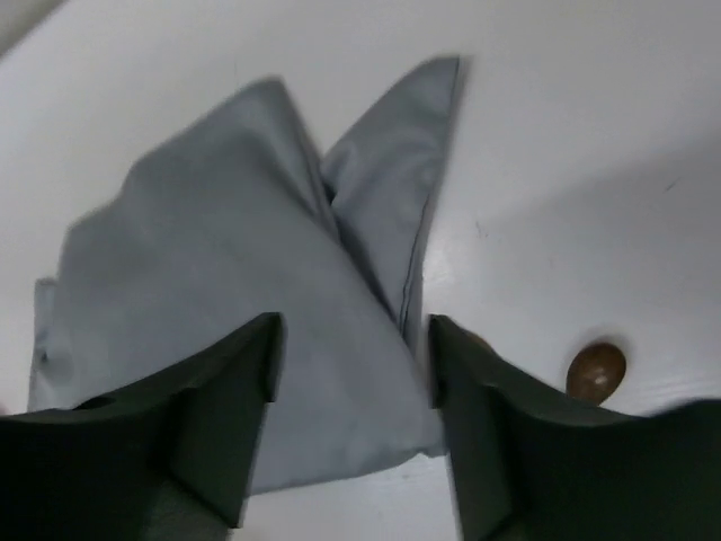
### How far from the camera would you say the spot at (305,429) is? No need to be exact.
Around 39 cm

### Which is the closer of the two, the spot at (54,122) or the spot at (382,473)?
The spot at (382,473)

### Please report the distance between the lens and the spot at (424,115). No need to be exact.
Around 33 cm

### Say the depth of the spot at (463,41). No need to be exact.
Around 31 cm

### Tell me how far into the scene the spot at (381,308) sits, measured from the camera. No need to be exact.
Around 35 cm

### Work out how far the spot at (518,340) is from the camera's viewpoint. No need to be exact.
Around 32 cm

